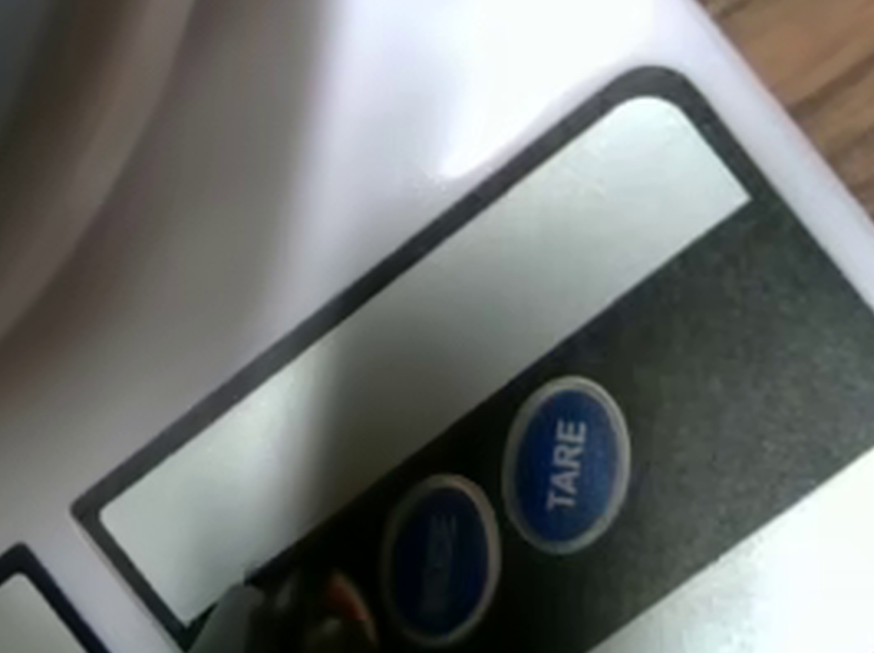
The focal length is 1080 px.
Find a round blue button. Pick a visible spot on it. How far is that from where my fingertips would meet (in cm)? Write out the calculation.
Where the fingertips would meet: at (290, 645), depth ≈ 9.5 cm
Round blue button: at (565, 463), depth ≈ 9.6 cm
Forward = object depth − fingertip depth = 9.6 − 9.5 = 0.1 cm
Right of the fingertips ≈ 2.5 cm
Down from the fingertips ≈ -1.6 cm
Straight-line distance = √(forward² + right² + down²) = √(0.1² + 2.5² + (-1.6)²) = 3.0 cm
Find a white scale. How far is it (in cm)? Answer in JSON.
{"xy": [453, 216], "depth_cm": 9.7}
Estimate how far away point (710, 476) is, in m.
0.095
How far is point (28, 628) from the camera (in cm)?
10.3
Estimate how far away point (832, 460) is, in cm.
9.4
